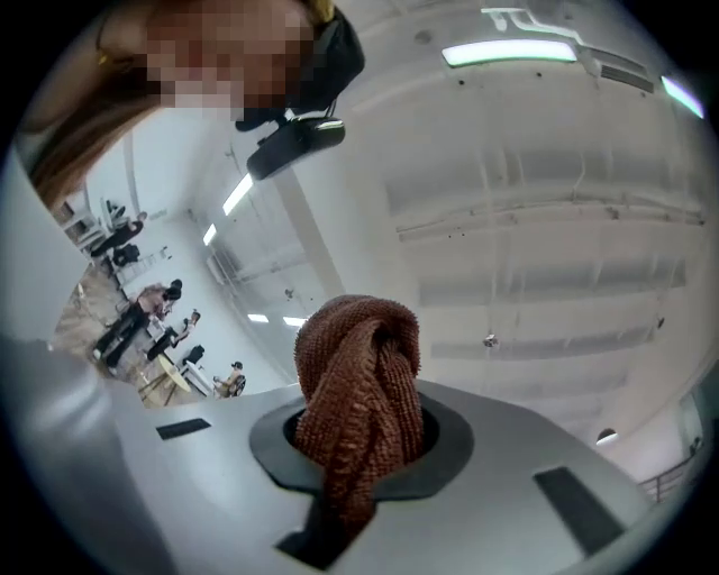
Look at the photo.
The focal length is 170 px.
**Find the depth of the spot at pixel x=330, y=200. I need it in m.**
1.191 m or so.

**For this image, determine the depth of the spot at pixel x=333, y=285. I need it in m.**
That's 1.307 m.

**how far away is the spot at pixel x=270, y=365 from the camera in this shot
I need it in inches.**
It's about 246.3 in away.

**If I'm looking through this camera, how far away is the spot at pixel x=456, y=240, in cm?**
Close to 199.2 cm.

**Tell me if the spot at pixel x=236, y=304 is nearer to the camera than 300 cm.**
No

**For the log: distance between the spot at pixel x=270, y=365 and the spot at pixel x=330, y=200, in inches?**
Roughly 288.2 in in a straight line.

